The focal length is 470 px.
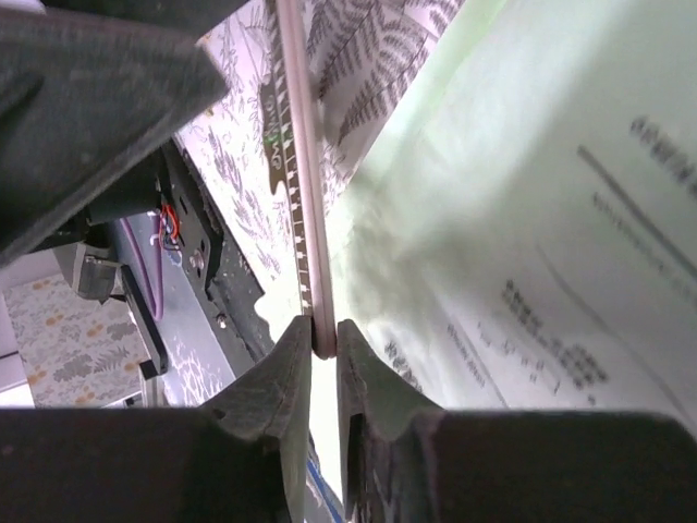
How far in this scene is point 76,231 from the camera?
1.025 feet

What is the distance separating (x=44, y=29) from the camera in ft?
0.272

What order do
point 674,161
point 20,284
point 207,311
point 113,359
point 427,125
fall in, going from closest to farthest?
point 674,161 → point 427,125 → point 207,311 → point 113,359 → point 20,284

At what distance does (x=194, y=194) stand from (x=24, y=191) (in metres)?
0.219

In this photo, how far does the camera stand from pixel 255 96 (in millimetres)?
218

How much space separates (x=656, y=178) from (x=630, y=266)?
1.7 centimetres

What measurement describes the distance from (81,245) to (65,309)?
4.892 ft

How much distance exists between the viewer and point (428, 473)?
0.103 feet

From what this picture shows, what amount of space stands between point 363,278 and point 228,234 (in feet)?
0.519

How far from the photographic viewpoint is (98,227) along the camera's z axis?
0.657m

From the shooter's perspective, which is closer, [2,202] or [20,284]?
[2,202]

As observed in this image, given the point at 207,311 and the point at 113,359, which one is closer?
the point at 207,311

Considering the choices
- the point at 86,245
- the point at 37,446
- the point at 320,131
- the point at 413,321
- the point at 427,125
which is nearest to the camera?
the point at 37,446

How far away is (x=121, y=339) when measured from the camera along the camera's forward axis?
1.809 m

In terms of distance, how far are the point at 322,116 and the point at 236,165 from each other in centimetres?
9.3

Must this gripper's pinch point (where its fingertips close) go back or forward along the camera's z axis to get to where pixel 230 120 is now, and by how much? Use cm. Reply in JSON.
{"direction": "forward", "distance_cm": 9.8}

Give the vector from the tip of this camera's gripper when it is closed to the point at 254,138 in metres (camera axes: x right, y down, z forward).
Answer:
(-0.039, -0.080, 0.081)

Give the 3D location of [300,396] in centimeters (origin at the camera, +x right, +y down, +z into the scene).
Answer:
(-0.9, 2.5, 8.7)

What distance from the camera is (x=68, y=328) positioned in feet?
5.941

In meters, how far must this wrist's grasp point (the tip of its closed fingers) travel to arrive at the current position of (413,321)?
0.028

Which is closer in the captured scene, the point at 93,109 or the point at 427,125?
the point at 93,109

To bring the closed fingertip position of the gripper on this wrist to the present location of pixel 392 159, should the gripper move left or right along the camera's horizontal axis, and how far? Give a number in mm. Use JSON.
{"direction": "right", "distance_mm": 20}

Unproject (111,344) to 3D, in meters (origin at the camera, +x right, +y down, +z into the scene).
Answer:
(-0.925, 0.325, 1.786)

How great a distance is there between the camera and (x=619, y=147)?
0.072 meters

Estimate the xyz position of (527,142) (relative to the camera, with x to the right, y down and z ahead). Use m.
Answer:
(0.033, -0.022, 0.088)

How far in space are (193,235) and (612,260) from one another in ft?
0.959

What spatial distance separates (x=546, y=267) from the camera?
99 millimetres
